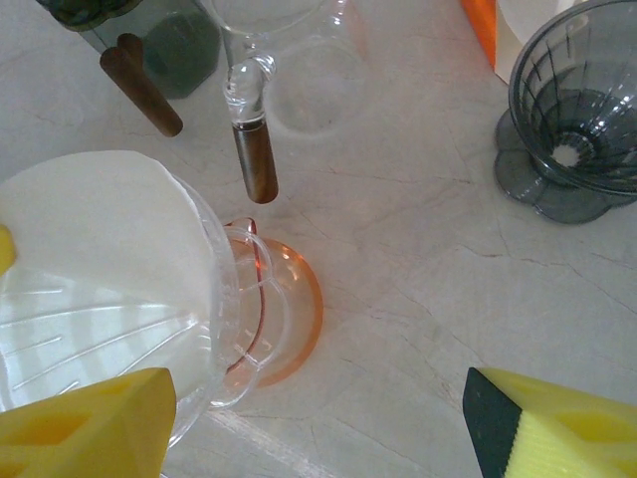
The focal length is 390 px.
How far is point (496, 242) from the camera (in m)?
0.263
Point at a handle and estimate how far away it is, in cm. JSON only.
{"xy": [249, 77], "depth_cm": 20.7}
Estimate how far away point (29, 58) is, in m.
0.396
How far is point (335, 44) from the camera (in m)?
0.320
